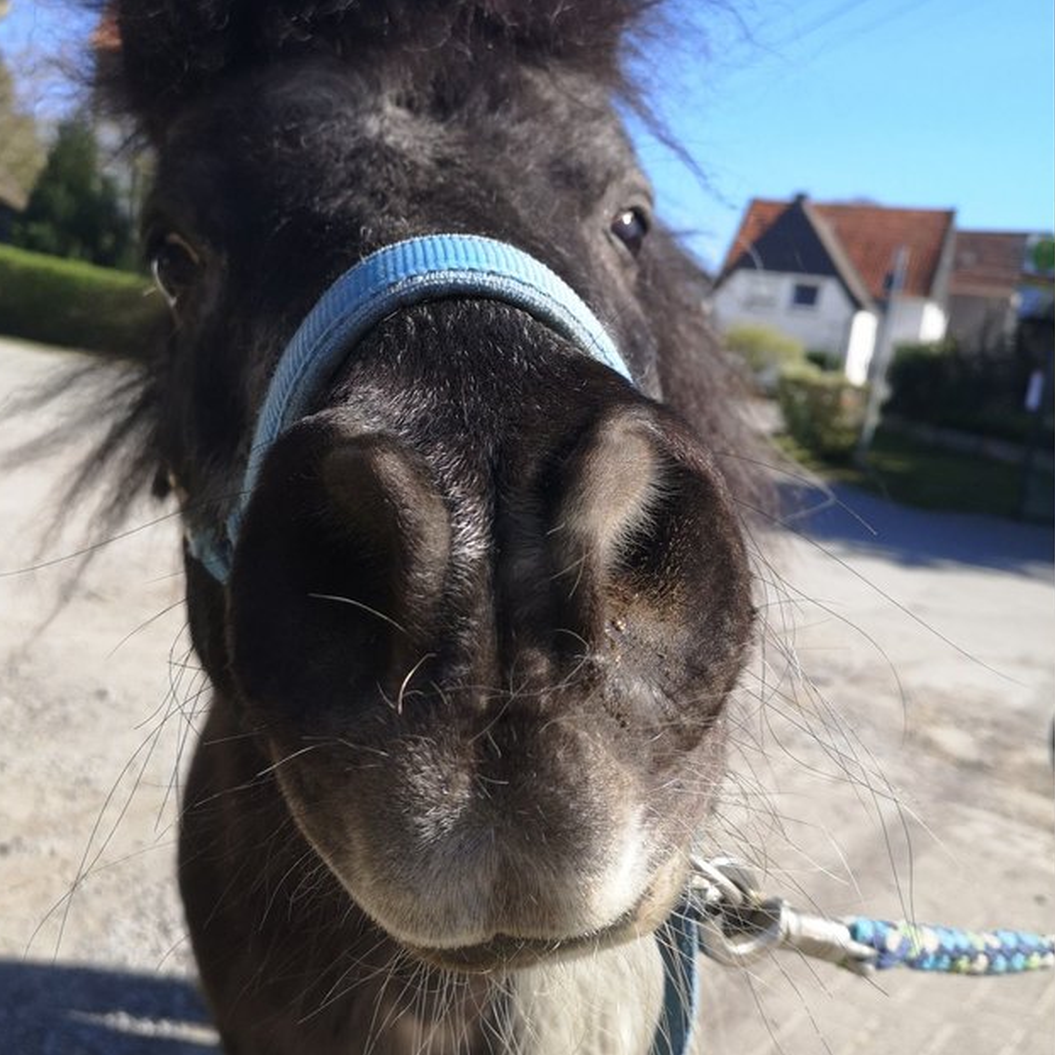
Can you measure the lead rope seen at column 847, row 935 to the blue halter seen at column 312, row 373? ~30.3 cm.
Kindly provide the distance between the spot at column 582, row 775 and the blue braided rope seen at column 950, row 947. ~30.5 cm.
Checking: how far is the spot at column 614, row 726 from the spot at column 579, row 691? ~1.4 cm.
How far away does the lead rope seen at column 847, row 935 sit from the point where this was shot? ~49.8 cm.
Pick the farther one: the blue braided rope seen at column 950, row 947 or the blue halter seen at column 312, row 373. The blue braided rope.
